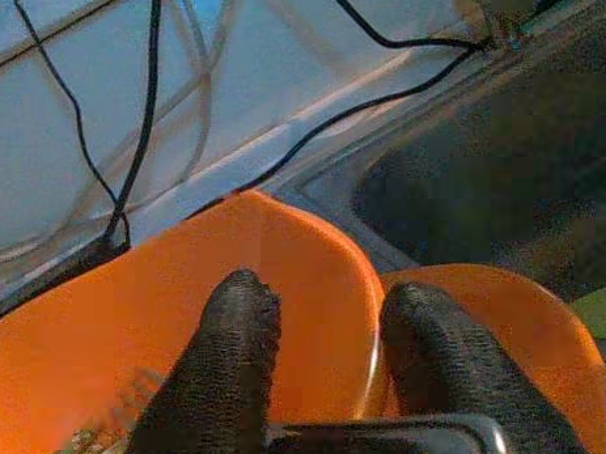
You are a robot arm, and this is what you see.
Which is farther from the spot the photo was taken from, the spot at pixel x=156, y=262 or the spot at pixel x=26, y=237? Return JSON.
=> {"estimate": "spot at pixel x=26, y=237"}
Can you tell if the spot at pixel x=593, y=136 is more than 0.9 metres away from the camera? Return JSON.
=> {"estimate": false}
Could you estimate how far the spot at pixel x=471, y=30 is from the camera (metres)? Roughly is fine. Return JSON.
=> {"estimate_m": 0.51}
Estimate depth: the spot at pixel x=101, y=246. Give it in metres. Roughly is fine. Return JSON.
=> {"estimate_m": 0.46}
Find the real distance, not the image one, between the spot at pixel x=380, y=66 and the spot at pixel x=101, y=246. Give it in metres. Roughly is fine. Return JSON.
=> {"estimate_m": 0.31}
